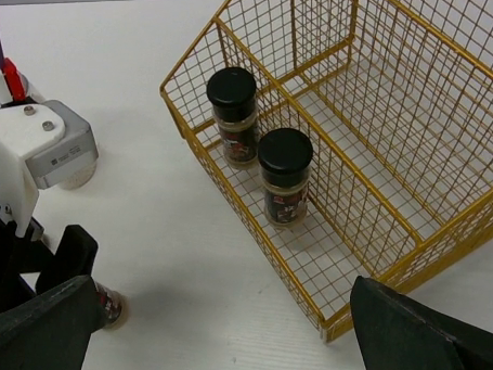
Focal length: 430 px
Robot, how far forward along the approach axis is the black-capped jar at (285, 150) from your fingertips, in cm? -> 16.2
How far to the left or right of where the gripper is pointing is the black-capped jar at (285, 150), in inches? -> 1.8 to the right
